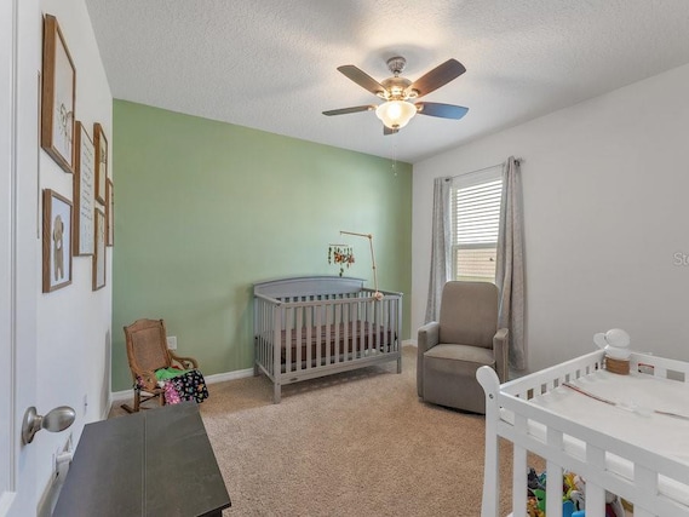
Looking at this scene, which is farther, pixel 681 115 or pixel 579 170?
pixel 579 170

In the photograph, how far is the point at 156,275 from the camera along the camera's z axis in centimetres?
289

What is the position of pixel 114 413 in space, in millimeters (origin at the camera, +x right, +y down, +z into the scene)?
(-1727, 1169, 2530)

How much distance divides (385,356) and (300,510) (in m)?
1.83

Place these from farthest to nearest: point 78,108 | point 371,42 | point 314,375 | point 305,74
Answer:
point 314,375 → point 305,74 → point 371,42 → point 78,108

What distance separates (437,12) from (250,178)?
7.28ft

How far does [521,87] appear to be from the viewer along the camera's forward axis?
7.72 feet

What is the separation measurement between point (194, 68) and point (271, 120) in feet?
2.90

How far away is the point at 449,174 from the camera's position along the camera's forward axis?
12.4ft

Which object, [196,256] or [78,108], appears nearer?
[78,108]

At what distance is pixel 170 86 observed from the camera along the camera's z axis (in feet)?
8.22

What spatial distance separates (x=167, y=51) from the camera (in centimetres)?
208

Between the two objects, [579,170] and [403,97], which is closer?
[403,97]

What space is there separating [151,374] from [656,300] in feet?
11.9

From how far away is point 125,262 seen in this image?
2.77 metres

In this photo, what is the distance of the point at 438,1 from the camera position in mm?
1588

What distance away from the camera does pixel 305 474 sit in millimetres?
1813

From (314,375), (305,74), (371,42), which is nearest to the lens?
(371,42)

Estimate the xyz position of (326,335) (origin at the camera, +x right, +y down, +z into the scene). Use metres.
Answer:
(-0.16, 0.71, 2.99)

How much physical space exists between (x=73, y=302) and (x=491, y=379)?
1.75 m

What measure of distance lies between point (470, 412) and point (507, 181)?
2116mm

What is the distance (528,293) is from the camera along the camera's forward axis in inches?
115

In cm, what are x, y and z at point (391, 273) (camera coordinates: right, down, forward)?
(64, 19, 425)
